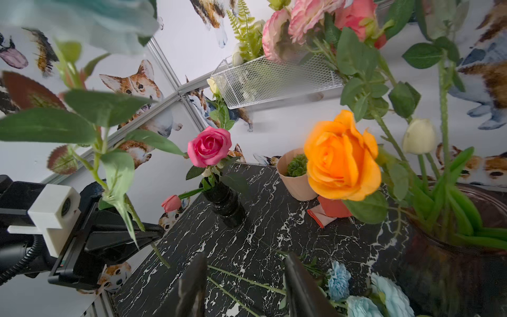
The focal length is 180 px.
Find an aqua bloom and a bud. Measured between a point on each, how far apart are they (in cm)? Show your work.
Aqua bloom: at (397, 303), depth ≈ 29.4 cm
Bud: at (419, 138), depth ≈ 21.5 cm
Gap in the image plane ≈ 25.0 cm
Depth gap = 29.4 − 21.5 = 7.9 cm
Distance = √(gap in the image plane² + depth gap²) = √(25.0² + 7.9²) = 26.2 cm
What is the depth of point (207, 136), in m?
0.236
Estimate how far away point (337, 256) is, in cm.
43.5
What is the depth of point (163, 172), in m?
0.830
